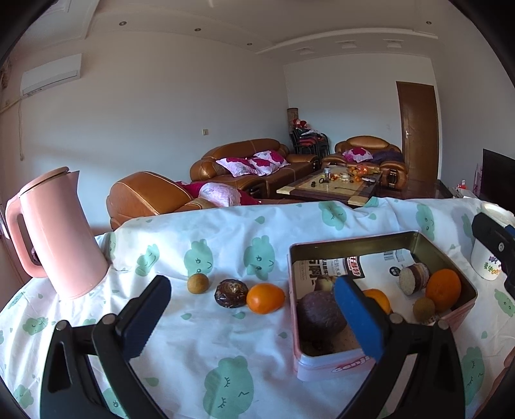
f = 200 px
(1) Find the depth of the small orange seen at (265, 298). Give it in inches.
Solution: 7.6 in
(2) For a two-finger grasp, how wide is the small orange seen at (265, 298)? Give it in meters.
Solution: 0.041 m
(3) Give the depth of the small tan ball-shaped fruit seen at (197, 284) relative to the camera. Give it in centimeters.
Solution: 23.4 cm
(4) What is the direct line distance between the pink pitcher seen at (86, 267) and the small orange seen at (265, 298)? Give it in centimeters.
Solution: 31.0 cm
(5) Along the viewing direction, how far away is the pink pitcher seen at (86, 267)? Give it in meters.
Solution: 0.249 m
